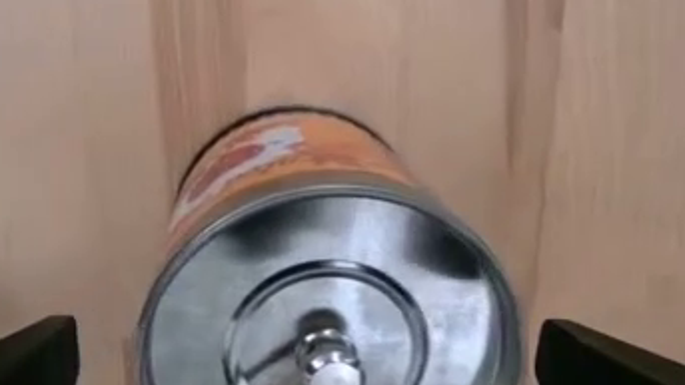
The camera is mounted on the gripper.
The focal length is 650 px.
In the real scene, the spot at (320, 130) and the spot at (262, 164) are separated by 4 centimetres, point to point.
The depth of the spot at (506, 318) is 13 centimetres.
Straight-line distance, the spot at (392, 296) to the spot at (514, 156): 10 centimetres.
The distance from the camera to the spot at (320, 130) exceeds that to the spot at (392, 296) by 4 centimetres.
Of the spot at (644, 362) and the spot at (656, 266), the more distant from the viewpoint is the spot at (656, 266).
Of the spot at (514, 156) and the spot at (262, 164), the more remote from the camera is the spot at (514, 156).
